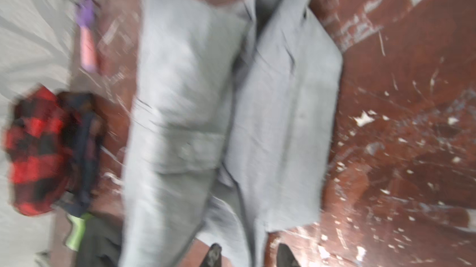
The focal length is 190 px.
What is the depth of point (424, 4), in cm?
14.3
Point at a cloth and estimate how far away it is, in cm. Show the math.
Pixel: (186, 200)
Opposite edges: (129, 131), (327, 154)
Size in pixels = √((327 - 129)² + (154 - 131)²) = 199 px
Actual size ≈ 15.8 cm
Distance from the camera = focal length × actual size / size in pixels = 190 × 15.8 / 199 = 15.1 cm
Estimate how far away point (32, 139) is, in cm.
38.1
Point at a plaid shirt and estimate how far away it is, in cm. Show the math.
Pixel: (39, 155)
Opposite edges: (36, 89), (39, 214)
Size in pixels = √((39 - 36)² + (214 - 89)²) = 125 px
Actual size ≈ 22.4 cm
Distance from the camera = focal length × actual size / size in pixels = 190 × 22.4 / 125 = 34.0 cm
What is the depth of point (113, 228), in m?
0.321
